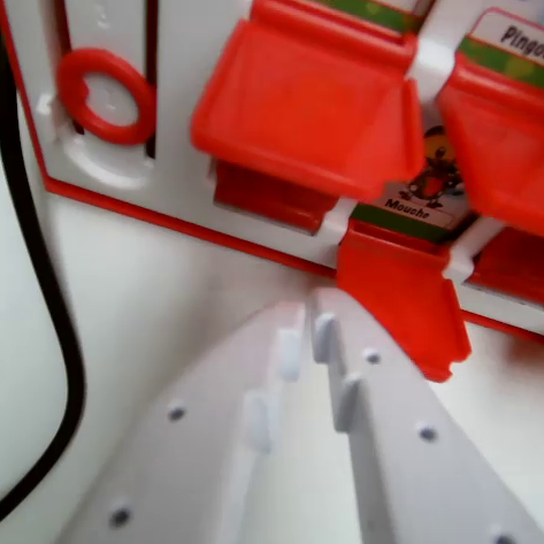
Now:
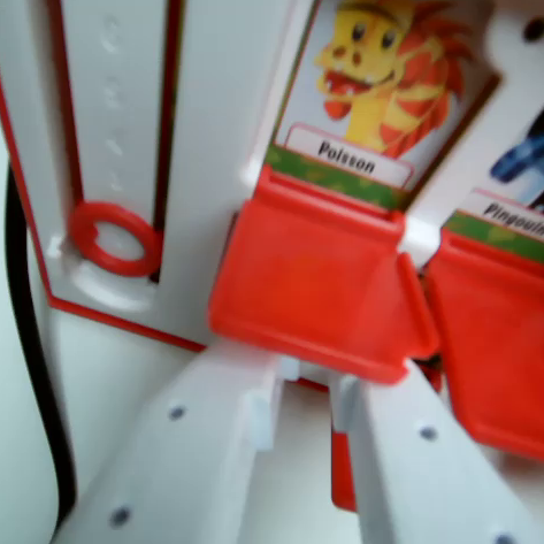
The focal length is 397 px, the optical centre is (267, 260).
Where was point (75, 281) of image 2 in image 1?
[69, 154]
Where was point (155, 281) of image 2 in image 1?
[152, 152]
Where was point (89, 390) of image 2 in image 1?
[93, 280]
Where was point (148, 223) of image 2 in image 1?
[140, 73]
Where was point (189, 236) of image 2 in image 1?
[183, 83]
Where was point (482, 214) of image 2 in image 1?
[499, 42]
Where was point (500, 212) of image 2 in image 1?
[519, 37]
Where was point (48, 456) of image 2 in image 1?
[57, 343]
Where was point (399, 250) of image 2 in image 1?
[409, 75]
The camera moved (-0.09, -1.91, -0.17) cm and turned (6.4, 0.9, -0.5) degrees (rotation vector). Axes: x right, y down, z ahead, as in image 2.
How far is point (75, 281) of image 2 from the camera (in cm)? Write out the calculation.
Match in image 1: (69, 154)
Lens distortion: small
With the camera's turn undone = (69, 154) rotated by (-6.4, -0.9, 0.5) degrees = (67, 198)
Disparity in y = 198 - 281 = -83 px
Pixels from centre = 198 - 260 = -62 px
Depth = (focal length * move down - pixels from centre * move ahead) / disparity = (397 * (-1.91) - (-62) * (-0.17)) / (-83) = (-758.27 - 10.54) / (-83) = -768.81 / (-83) = 9.3 cm
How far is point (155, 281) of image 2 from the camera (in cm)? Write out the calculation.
Match in image 1: (152, 152)
Lens distortion: small
With the camera's turn undone = (152, 152) rotated by (-6.4, -0.9, 0.5) degrees = (149, 197)
Disparity in y = 197 - 281 = -84 px
Pixels from centre = 197 - 260 = -63 px
Depth = (focal length * move down - pixels from centre * move ahead) / disparity = (397 * (-1.91) - (-63) * (-0.17)) / (-84) = (-758.27 - 10.71) / (-84) = -768.98 / (-84) = 9.2 cm
